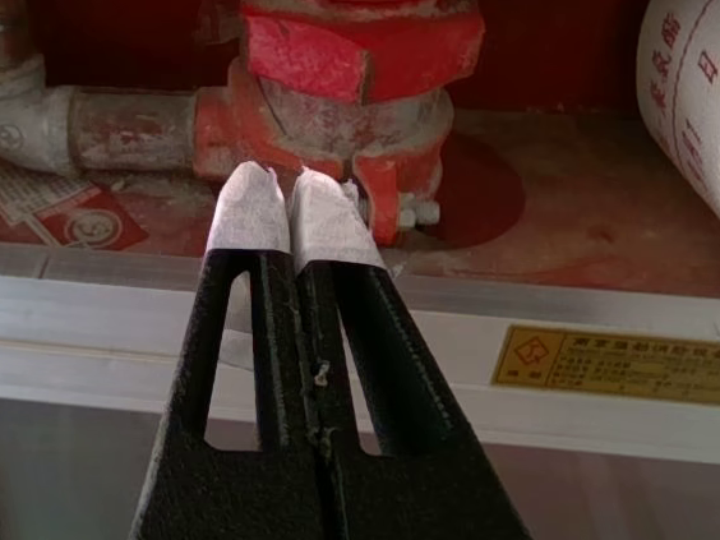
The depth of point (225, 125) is 35.1 cm.
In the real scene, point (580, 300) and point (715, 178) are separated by 6.6 cm, point to point.
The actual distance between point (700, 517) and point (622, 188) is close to 15.5 cm.
